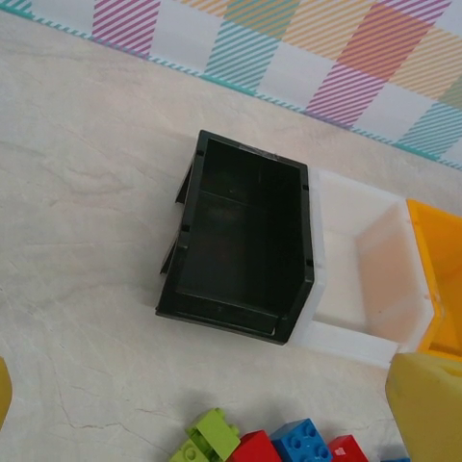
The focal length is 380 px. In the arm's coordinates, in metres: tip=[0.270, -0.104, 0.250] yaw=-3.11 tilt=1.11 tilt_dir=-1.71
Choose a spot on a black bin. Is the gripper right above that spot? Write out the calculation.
Black bin: pixel (237, 265)
Going straight down, the gripper lands at: (93, 458)
Gap right in the picture ≈ 0.121 m
Gap up in the picture ≈ 0.177 m
Picture right, in the arm's axes = (cos(yaw), sin(yaw)) = (cos(-3.11), sin(-3.11)) = (-1.000, -0.032)
Picture up, in the arm's axes = (-sin(yaw), cos(yaw)) = (0.032, -1.000)
Move = gap right · picture right + gap up · picture up = 0.121 · (-1.000, -0.032) + 0.177 · (0.032, -1.000) = (-0.115, -0.181) m
Goal = tip + move = (0.270, -0.104) + (-0.115, -0.181) = (0.155, -0.285) m
Length of the move = √((-0.115)² + (-0.181)²) = 0.214 m
Lined up (within 0.02 m)? 0.214 ≥ 0.02, so no
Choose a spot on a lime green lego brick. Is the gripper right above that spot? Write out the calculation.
Lime green lego brick: pixel (216, 437)
Going straight down, the gripper lands at: (93, 458)
Gap right in the picture ≈ 0.082 m
Gap up in the picture ≈ 0.012 m
Picture right, in the arm's axes = (cos(yaw), sin(yaw)) = (cos(-3.11), sin(-3.11)) = (-1.000, -0.032)
Picture up, in the arm's axes = (-sin(yaw), cos(yaw)) = (0.032, -1.000)
Move = gap right · picture right + gap up · picture up = 0.082 · (-1.000, -0.032) + 0.012 · (0.032, -1.000) = (-0.082, -0.015) m
Goal = tip + move = (0.270, -0.104) + (-0.082, -0.015) = (0.188, -0.119) m
Length of the move = √((-0.082)² + (-0.015)²) = 0.083 m
Lined up (within 0.02 m)? 0.083 ≥ 0.02, so no
